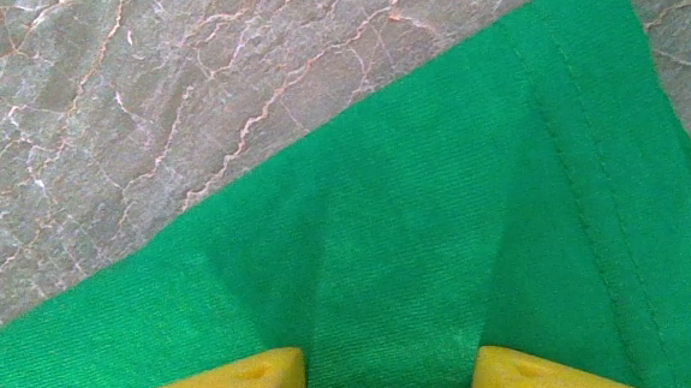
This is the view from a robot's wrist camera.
fingertip distance (the green cloth at (519, 196)) (m): 0.04
